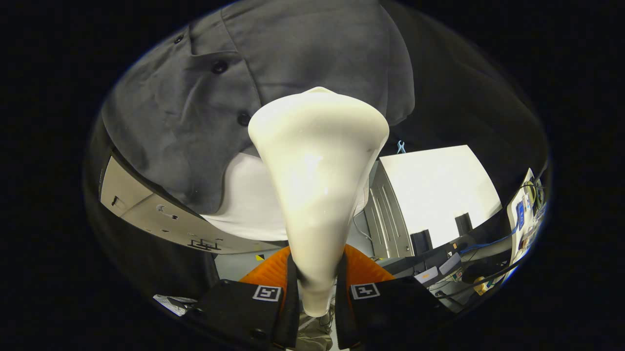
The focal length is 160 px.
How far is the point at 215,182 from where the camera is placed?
0.20 metres

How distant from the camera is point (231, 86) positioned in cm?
11.5

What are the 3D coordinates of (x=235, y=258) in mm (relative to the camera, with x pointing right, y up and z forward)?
(-731, -831, 1088)

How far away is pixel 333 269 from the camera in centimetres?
9.6

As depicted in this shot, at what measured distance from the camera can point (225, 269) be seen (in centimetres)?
103.4

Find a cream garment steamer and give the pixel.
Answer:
(317, 175)

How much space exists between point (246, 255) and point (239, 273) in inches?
9.36

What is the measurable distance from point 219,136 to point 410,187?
0.61 metres

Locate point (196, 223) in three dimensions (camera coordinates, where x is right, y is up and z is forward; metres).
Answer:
(-0.381, -0.163, 0.366)

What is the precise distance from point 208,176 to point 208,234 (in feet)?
1.58

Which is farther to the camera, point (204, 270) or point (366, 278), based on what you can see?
point (204, 270)

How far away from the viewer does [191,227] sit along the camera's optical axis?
389 mm

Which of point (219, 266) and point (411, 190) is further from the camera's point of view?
point (219, 266)

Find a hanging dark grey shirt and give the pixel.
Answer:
(273,83)

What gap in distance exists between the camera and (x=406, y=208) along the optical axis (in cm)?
48.0

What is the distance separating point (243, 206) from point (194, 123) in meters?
0.19

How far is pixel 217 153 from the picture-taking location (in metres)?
0.17

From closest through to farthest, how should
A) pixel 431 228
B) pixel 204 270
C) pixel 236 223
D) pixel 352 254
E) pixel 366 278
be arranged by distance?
pixel 366 278
pixel 352 254
pixel 236 223
pixel 431 228
pixel 204 270

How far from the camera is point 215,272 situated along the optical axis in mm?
1027
